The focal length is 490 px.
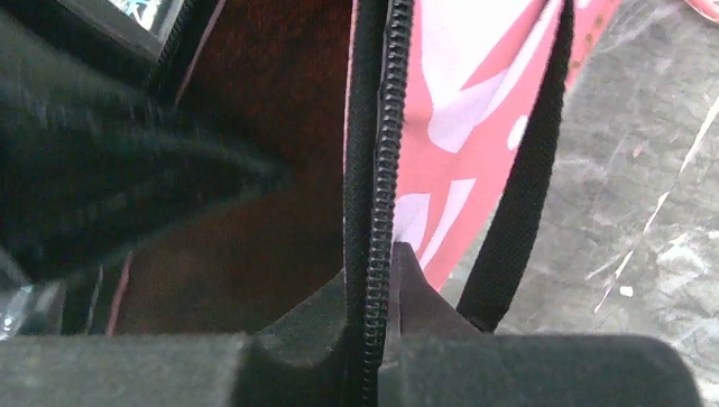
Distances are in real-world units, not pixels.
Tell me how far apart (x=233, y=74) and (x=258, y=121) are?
0.016 metres

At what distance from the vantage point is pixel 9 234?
12.2cm

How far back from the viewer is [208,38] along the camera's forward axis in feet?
0.416

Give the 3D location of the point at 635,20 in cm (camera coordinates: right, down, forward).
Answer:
(16.9, -11.2, 28.0)

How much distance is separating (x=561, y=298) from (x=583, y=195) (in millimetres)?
63

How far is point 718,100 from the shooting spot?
0.257 m

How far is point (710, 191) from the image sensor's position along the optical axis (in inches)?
10.02

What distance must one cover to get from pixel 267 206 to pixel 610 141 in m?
0.220

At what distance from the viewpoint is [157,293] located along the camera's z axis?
15.8 centimetres

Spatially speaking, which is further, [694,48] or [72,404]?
[694,48]

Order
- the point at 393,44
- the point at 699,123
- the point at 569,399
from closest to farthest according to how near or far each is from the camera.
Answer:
the point at 569,399, the point at 393,44, the point at 699,123

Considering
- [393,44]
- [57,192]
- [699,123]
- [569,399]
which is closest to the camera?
[569,399]

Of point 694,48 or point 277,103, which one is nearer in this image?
point 277,103

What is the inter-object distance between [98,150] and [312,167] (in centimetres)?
5.8

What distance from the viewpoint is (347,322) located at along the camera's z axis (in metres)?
0.086

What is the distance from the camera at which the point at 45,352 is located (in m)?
0.036

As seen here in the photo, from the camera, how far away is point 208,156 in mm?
137

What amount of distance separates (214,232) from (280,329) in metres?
0.079

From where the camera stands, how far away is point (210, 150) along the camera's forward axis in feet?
0.447

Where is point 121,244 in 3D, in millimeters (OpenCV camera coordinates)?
(-65, 11, 139)

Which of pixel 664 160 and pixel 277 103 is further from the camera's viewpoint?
pixel 664 160

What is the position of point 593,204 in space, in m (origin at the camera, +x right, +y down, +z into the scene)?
(0.140, 0.001, 0.279)

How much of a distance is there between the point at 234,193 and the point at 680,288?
0.246 metres
